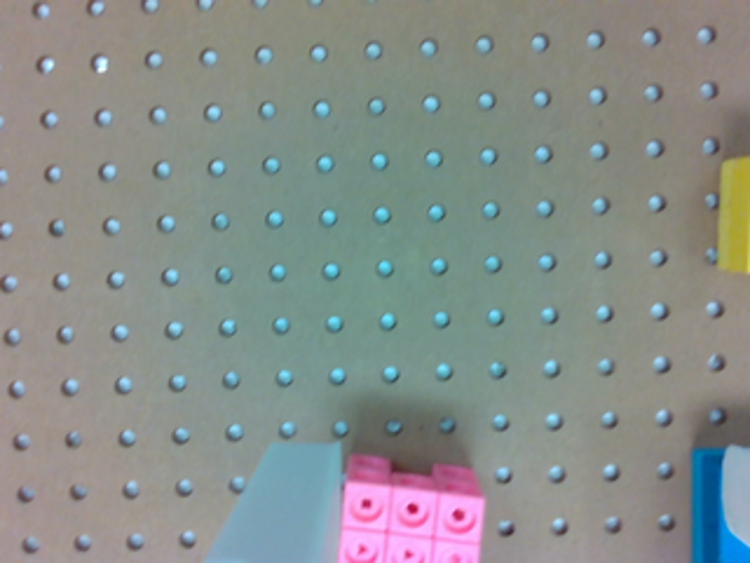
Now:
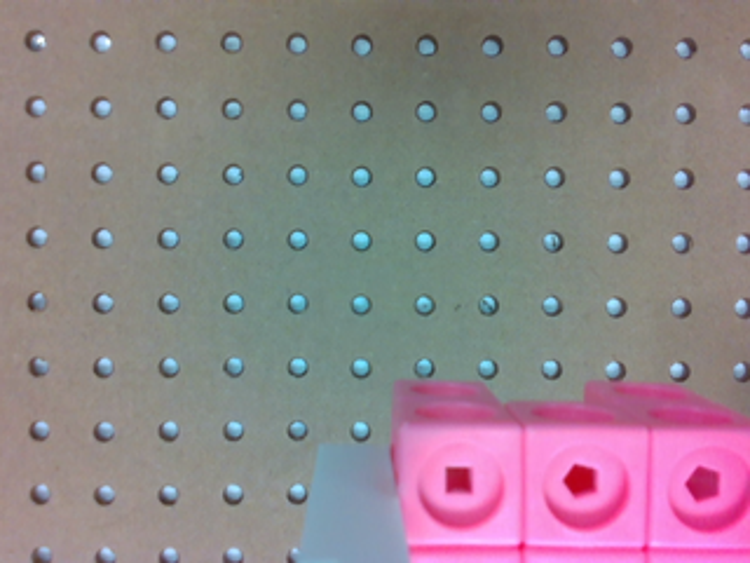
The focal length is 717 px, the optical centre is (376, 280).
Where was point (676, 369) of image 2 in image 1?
[607, 471]
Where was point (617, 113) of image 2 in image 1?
[545, 261]
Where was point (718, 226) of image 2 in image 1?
[636, 351]
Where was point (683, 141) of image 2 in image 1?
[602, 283]
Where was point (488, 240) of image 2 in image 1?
[445, 371]
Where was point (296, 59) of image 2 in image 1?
[277, 234]
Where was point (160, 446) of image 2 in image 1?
[184, 553]
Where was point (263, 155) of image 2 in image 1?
[255, 313]
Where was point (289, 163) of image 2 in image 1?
[276, 317]
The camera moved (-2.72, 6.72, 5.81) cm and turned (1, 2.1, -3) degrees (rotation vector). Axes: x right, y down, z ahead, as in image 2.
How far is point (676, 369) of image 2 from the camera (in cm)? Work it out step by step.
Same point in image 1: (607, 471)
Lens distortion: small
With the camera's turn undone = (607, 471) rotated by (-1, -2.1, 3) degrees = (569, 493)
Parallax in y = 493 - 369 = 124 px
Pixels from centre = 493 - 280 = 213 px
Depth = (focal length × move down - pixels from centre × move ahead) / parallax = (717 × 6.72 - 213 × 5.81) / 124 = (4818.24 - 1237.53) / 124 = 3580.71 / 124 = 28.9 cm
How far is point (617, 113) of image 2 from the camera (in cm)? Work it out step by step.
Same point in image 1: (545, 261)
Lens distortion: small
With the camera's turn undone = (545, 261) rotated by (-1, -2.1, 3) degrees = (518, 282)
Parallax in y = 282 - 113 = 169 px
Pixels from centre = 282 - 280 = 2 px
Depth = (focal length × move down - pixels from centre × move ahead) / parallax = (717 × 6.72 - 2 × 5.81) / 169 = (4818.24 - 11.62) / 169 = 4806.62 / 169 = 28.4 cm
